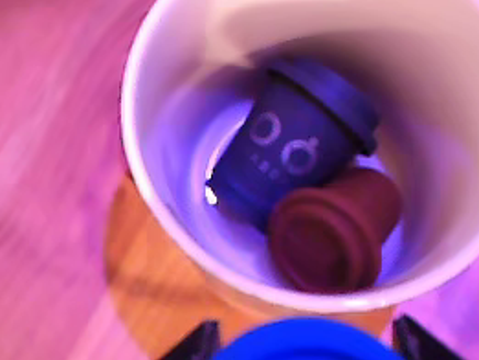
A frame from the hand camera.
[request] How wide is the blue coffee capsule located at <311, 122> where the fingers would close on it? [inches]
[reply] 1.1in
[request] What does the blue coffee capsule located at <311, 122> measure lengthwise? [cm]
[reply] 4.4cm
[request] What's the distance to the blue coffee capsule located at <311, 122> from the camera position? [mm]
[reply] 206mm
